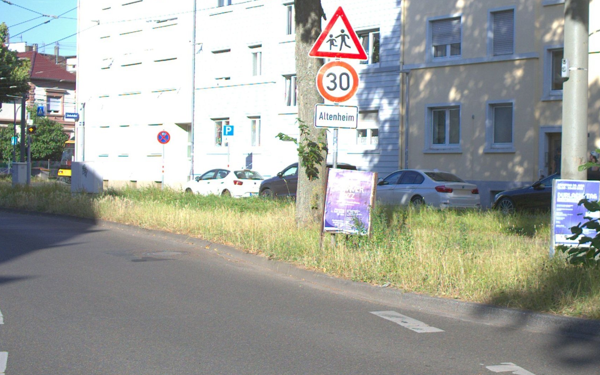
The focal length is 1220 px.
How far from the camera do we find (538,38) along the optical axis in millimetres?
37477

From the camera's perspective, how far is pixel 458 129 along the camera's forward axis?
40.8 meters

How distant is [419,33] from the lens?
42.2m

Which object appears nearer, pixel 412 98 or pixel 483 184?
pixel 483 184

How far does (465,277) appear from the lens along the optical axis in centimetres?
1281

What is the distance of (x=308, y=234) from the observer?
20073 mm

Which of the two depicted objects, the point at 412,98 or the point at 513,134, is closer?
the point at 513,134

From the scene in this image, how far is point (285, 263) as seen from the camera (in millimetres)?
16374

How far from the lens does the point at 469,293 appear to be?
1197 centimetres

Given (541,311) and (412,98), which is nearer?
(541,311)

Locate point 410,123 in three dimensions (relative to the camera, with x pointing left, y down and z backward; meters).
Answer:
(-3.85, -2.24, -42.44)

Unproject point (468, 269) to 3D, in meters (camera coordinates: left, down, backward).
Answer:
(-1.85, 0.89, -13.35)

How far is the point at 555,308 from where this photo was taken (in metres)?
10.8

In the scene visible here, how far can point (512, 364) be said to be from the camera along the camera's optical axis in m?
8.74

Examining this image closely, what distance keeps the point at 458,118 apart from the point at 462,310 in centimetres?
2963

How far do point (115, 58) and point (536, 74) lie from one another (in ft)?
96.8

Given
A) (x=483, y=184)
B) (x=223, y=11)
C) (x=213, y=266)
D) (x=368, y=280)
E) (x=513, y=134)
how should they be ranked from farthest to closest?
(x=223, y=11)
(x=513, y=134)
(x=483, y=184)
(x=213, y=266)
(x=368, y=280)

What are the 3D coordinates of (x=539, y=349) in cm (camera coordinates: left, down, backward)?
(-186, 125, -947)

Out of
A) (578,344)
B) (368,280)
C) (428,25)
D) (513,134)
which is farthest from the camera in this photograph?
(428,25)

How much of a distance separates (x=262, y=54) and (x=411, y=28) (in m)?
10.2

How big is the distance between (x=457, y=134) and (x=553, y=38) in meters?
5.25

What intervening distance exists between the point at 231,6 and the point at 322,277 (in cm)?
4001

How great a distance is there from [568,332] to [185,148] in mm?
46599
